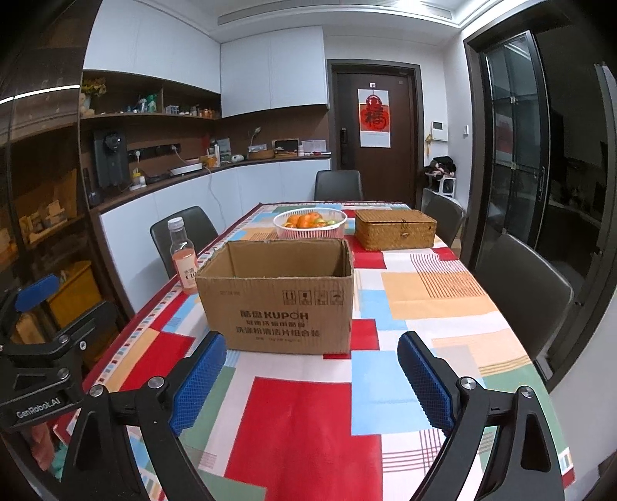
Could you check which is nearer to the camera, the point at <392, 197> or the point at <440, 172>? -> The point at <440, 172>
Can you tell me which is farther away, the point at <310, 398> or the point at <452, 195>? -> The point at <452, 195>
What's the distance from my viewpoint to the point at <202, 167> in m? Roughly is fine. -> 1.6m
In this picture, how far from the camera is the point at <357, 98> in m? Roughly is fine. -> 2.1m
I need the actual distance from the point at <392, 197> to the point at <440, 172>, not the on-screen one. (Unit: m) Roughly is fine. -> 0.7m
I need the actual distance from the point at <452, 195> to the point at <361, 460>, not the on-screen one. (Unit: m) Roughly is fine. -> 2.4m
